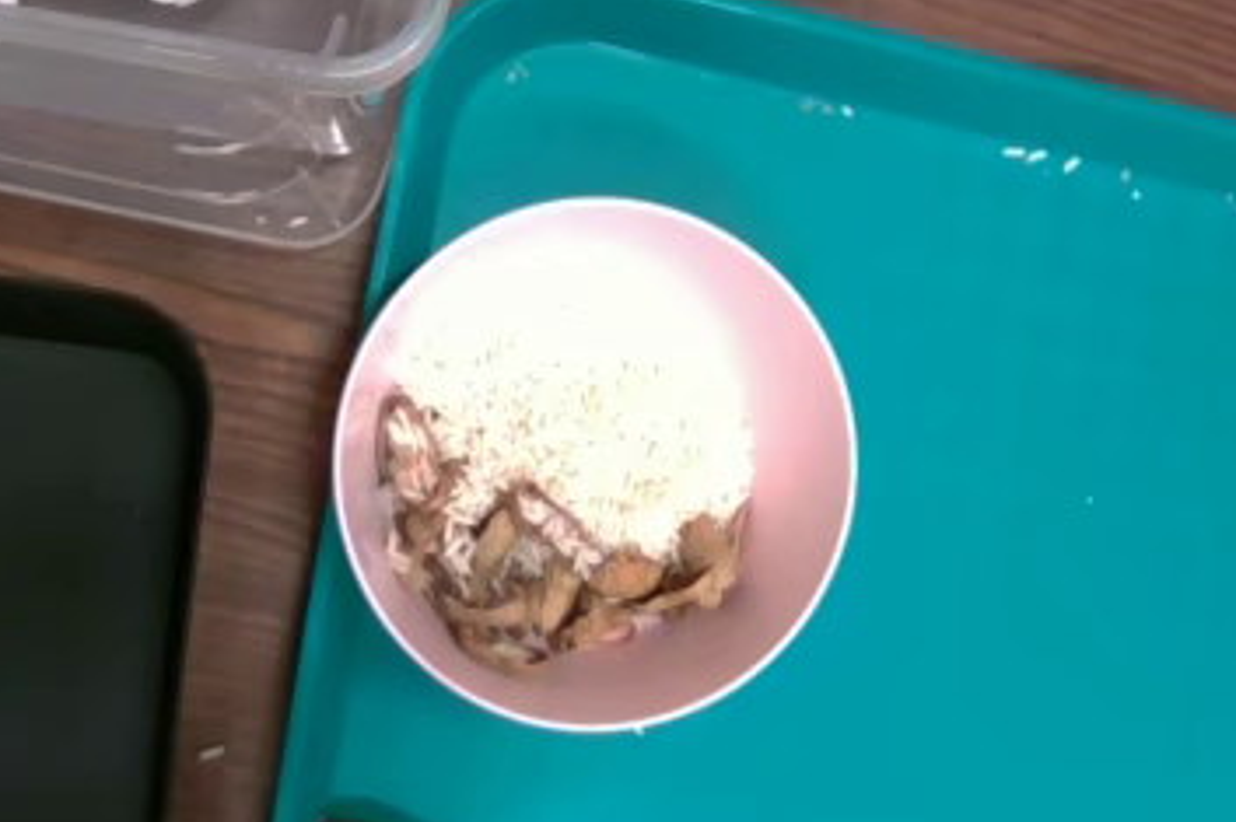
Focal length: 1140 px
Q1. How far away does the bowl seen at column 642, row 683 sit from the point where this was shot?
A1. Roughly 0.271 metres

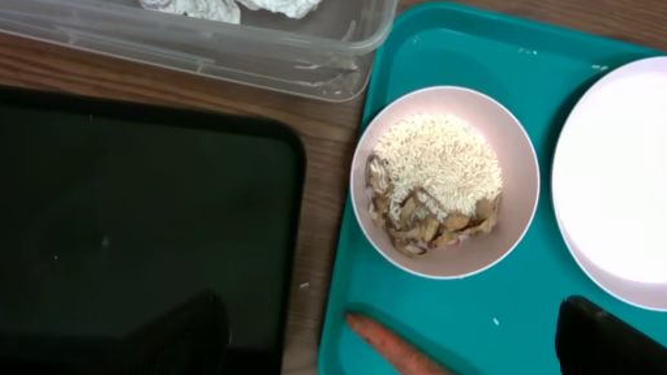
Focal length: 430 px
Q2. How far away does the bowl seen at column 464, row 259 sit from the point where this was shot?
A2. Roughly 0.277 metres

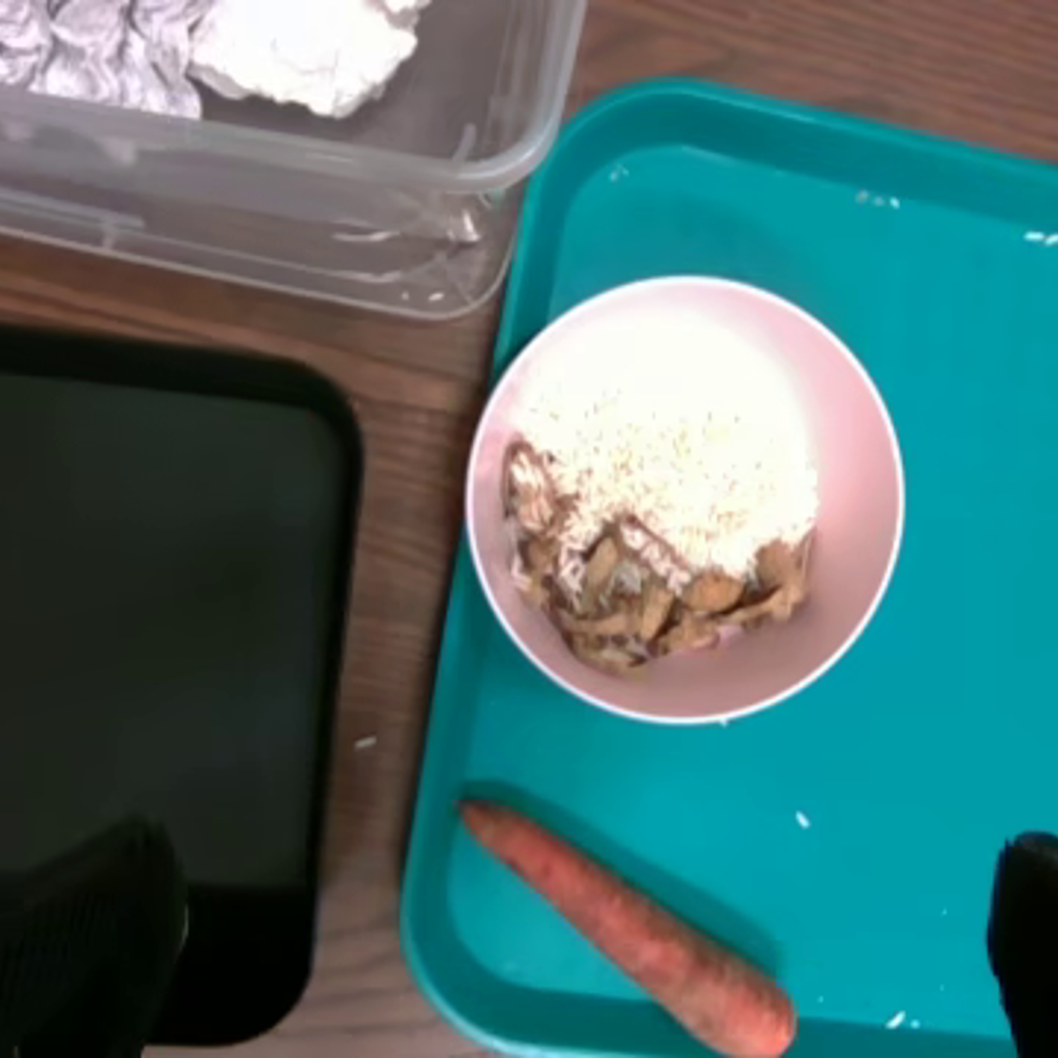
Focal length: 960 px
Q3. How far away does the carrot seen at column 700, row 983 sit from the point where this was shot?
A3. Roughly 0.286 metres

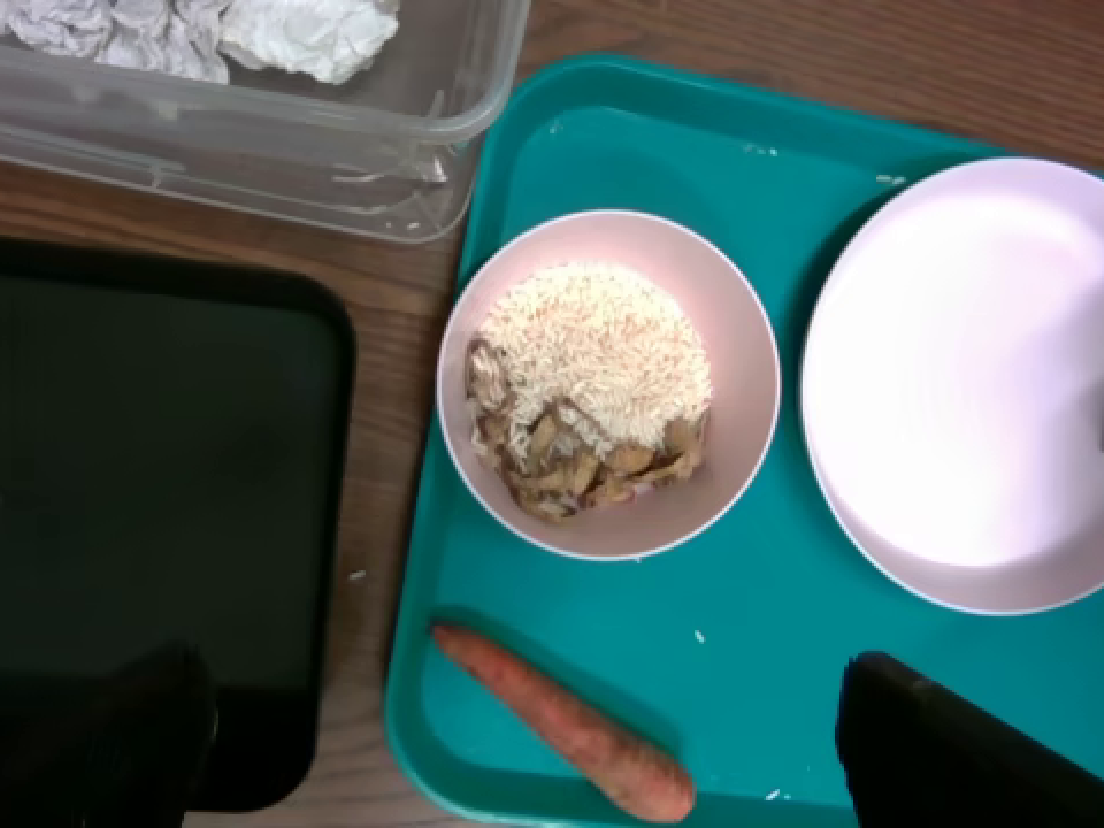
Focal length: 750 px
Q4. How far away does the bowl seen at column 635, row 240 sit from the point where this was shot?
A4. Roughly 0.267 metres

